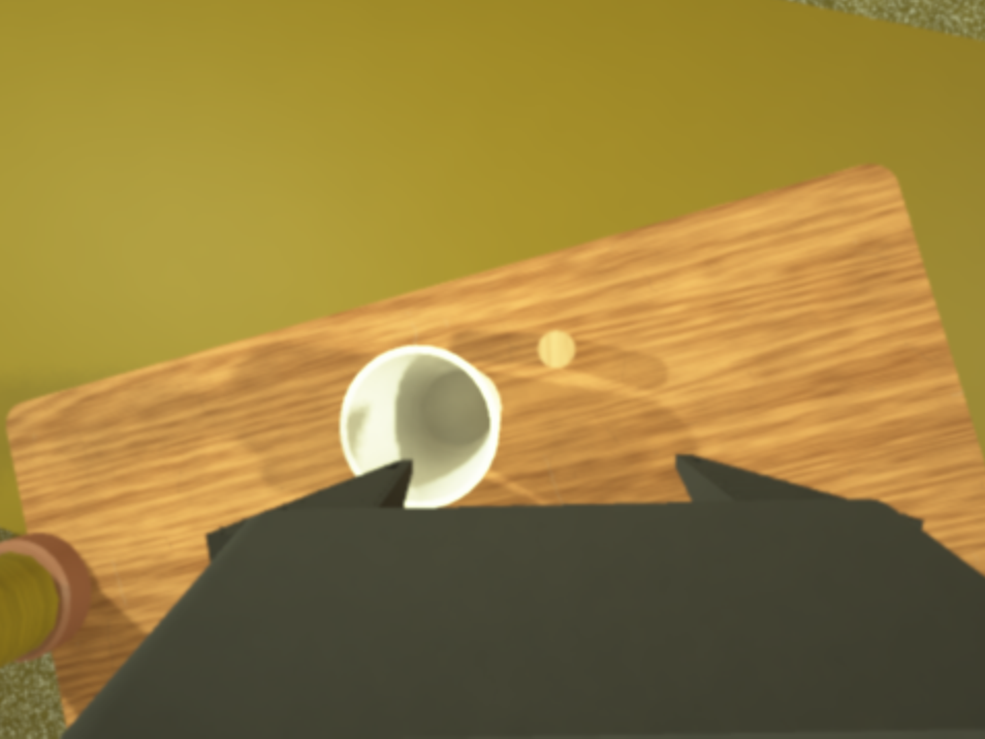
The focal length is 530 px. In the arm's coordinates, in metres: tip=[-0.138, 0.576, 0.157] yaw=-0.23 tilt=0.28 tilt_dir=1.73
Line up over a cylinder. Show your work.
Cylinder: pixel (556, 349)
Going straight down, the gripper lands at: (557, 404)
Offset right in the image: about 0.002 m
Offset up in the image: about 0.037 m
Image right, in the arm's axes = (cos(yaw), sin(yaw)) = (cos(-0.23), sin(-0.23)) = (0.974, -0.228)
Image up, in the arm's axes = (-sin(yaw), cos(yaw)) = (0.228, 0.974)
Move = offset right * image right + offset up * image up = 0.002 * (0.974, -0.228) + 0.037 * (0.228, 0.974) = (0.010, 0.036) m
New position = tip + move = (-0.138, 0.576) + (0.010, 0.036) = (-0.128, 0.612) m
Distance to move = sqrt(0.010^2 + 0.036^2) = 0.037 m
Lined up already (within 0.02 m)? 0.037 >= 0.02, so no
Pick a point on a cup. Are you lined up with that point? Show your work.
Cup: pixel (422, 422)
Going straight down, the gripper lands at: (557, 404)
Offset right in the image: about -0.094 m
Offset up in the image: about -0.009 m
Image right, in the arm's axes = (cos(yaw), sin(yaw)) = (cos(-0.23), sin(-0.23)) = (0.974, -0.228)
Image up, in the arm's axes = (-sin(yaw), cos(yaw)) = (0.228, 0.974)
Move = offset right * image right + offset up * image up = -0.094 * (0.974, -0.228) + (-0.009) * (0.228, 0.974) = (-0.094, 0.013) m
New position = tip + move = (-0.138, 0.576) + (-0.094, 0.013) = (-0.232, 0.589) m
Distance to move = sqrt((-0.094)^2 + 0.013^2) = 0.095 m
Lined up (within 0.02 m)? 0.095 >= 0.02, so no
